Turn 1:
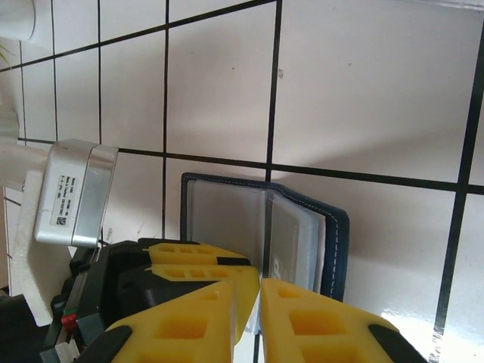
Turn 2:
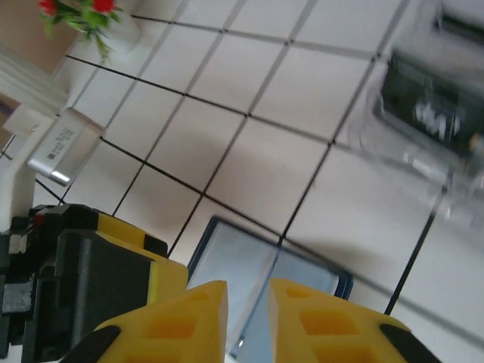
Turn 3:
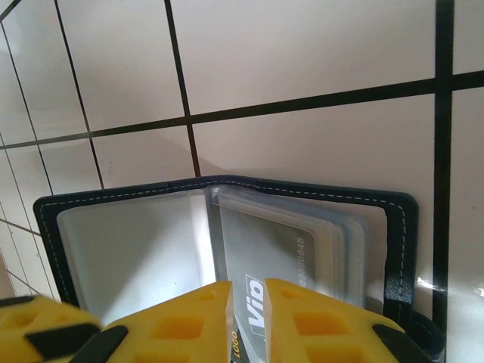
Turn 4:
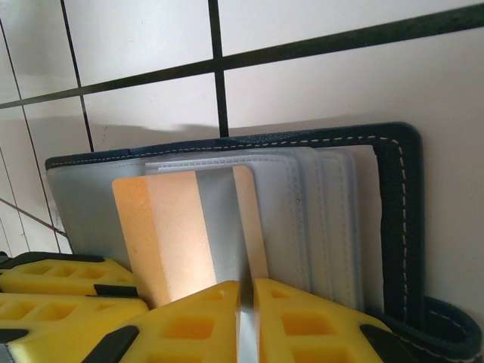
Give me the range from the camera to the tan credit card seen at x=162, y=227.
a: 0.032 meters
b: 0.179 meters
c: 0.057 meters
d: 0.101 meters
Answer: d
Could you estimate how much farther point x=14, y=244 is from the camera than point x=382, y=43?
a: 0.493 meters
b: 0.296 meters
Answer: b
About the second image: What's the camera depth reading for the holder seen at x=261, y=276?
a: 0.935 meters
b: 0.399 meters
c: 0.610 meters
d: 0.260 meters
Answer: d
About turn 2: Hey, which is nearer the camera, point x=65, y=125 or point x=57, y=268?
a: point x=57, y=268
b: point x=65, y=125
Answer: a
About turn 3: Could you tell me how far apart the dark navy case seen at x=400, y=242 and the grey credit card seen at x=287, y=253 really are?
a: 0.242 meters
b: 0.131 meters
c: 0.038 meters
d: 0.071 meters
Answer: c
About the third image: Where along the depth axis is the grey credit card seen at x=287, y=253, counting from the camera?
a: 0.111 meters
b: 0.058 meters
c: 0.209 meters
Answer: a
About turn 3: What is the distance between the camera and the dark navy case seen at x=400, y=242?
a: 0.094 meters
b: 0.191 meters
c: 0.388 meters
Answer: a
